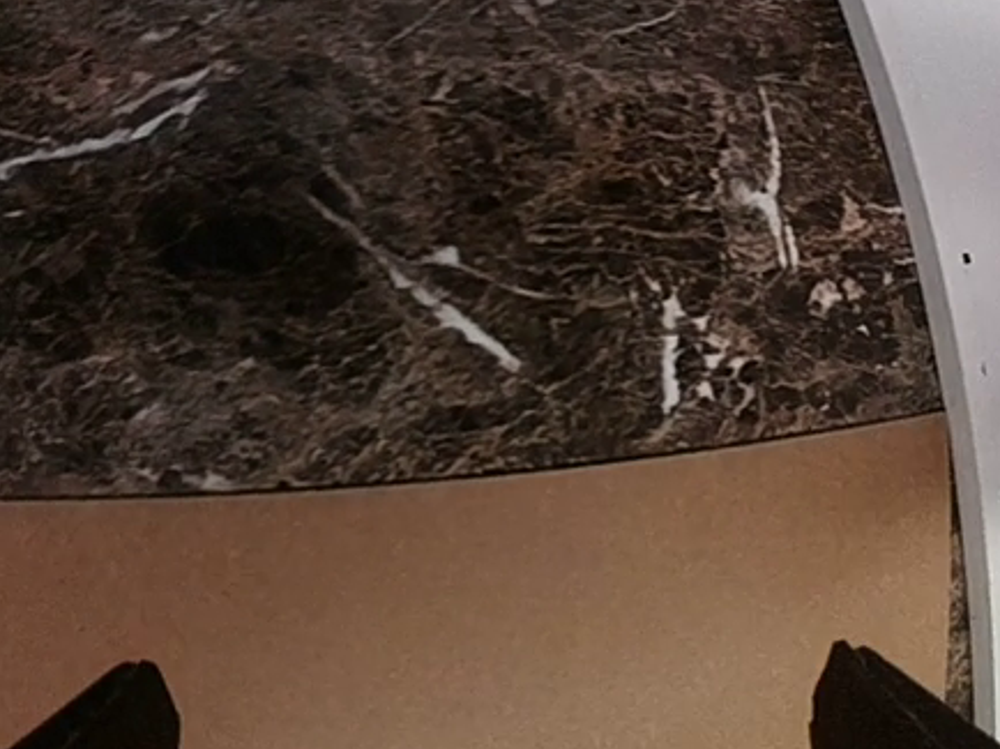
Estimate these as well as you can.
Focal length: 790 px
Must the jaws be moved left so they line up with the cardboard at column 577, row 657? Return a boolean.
false
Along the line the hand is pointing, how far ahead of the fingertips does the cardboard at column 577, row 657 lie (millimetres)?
107 millimetres
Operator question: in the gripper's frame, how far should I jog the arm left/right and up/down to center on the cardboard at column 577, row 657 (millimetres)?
29 millimetres right; 118 millimetres down
